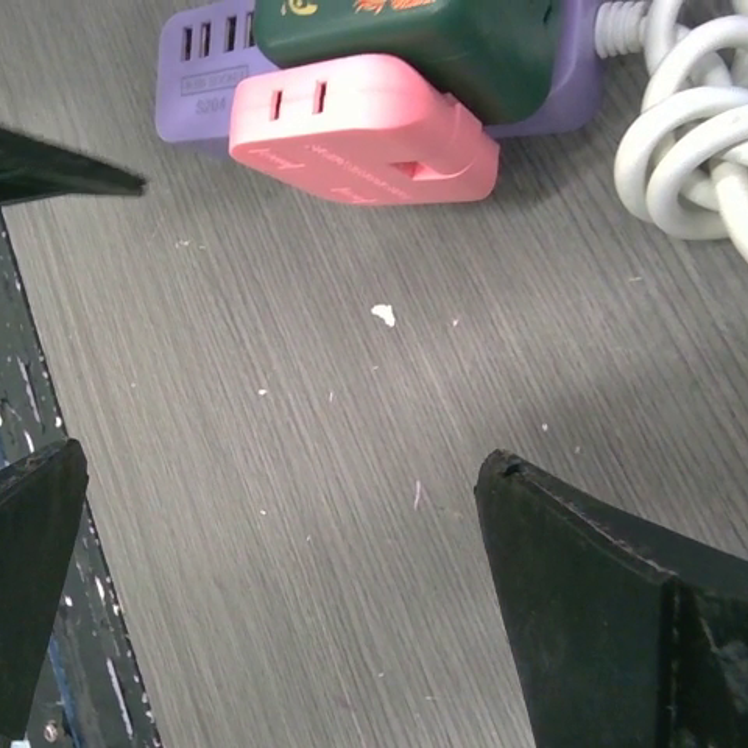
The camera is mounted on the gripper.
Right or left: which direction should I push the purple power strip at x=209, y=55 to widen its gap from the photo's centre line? Left
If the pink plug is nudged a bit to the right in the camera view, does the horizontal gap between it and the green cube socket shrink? Yes
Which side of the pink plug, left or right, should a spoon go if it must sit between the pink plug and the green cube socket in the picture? Right
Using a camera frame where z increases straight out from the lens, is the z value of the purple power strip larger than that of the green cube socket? Yes
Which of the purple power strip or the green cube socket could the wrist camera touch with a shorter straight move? The green cube socket
